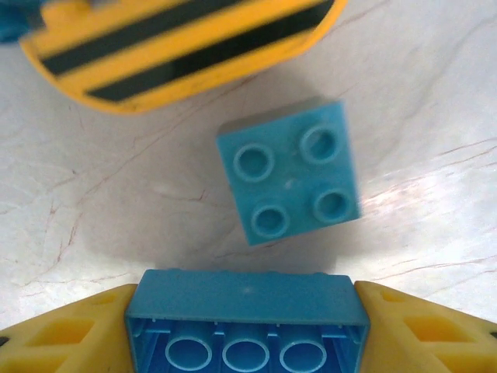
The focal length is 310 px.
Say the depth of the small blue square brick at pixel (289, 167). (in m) That's 0.075 metres.
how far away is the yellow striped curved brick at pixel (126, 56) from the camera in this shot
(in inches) Around 2.2 inches.
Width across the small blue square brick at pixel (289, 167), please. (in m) Best guess: 0.031 metres.
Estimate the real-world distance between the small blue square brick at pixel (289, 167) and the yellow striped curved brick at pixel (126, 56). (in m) It's about 0.043 metres.
